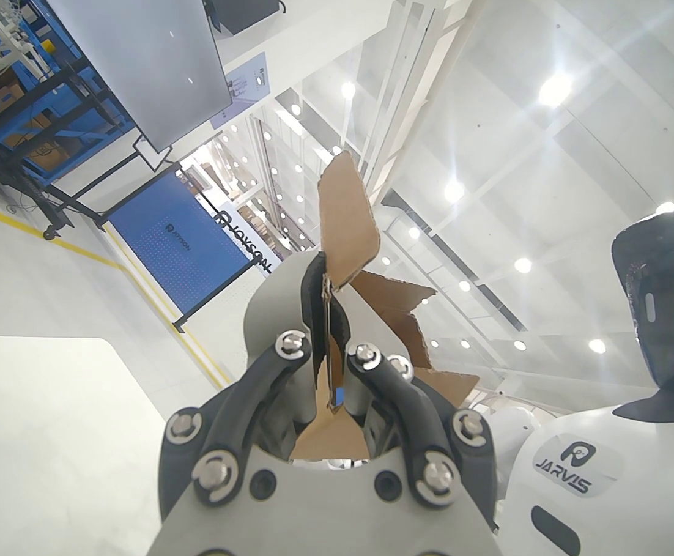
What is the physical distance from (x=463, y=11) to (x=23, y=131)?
4.681 metres

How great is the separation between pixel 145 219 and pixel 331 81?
3.813 m

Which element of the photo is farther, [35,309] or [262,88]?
[262,88]

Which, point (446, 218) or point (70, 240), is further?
point (446, 218)

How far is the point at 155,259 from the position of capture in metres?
3.154

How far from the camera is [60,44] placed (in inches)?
79.88

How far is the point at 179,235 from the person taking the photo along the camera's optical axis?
3.220 m

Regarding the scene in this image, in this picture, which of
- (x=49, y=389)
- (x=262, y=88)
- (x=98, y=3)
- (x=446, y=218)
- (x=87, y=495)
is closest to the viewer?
(x=87, y=495)

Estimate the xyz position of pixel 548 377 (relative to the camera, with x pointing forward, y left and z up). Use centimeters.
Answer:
(562.3, -413.4, -193.0)

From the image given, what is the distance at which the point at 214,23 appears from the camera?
279.9 cm

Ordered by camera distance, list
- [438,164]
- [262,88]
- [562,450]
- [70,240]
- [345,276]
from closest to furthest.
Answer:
[345,276]
[562,450]
[70,240]
[262,88]
[438,164]

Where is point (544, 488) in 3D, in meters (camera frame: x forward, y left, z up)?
(0.294, -0.219, -0.221)

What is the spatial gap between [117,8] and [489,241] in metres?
5.700

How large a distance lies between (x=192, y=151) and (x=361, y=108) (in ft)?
10.342

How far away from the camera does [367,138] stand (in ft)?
16.910

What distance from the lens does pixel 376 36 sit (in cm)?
419.1

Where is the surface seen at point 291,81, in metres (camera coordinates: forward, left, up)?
(3.711, 0.590, 2.550)

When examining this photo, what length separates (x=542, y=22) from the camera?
3.111 meters

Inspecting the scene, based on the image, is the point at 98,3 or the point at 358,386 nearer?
the point at 358,386

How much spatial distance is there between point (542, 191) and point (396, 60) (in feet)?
9.424

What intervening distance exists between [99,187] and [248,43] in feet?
7.114

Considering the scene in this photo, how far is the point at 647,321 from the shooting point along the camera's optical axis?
0.350m

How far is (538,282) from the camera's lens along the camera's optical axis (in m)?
5.081
